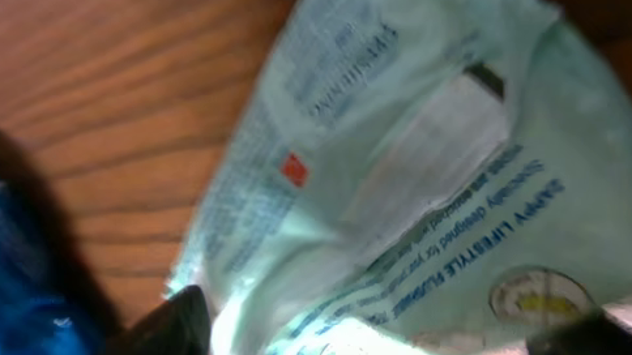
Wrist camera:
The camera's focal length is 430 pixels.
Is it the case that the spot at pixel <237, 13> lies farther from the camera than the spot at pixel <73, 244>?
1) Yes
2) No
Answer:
2) No
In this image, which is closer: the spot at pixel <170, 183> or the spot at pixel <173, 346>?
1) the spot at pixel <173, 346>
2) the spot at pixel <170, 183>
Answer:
1) the spot at pixel <173, 346>
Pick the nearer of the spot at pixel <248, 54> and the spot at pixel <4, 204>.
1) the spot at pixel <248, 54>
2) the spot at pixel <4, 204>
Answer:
1) the spot at pixel <248, 54>
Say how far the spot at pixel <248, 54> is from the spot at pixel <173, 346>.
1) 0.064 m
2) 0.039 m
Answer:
1) 0.064 m
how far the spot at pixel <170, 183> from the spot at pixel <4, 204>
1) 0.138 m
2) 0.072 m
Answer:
2) 0.072 m
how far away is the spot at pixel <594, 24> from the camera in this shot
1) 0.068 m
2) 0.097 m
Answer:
1) 0.068 m
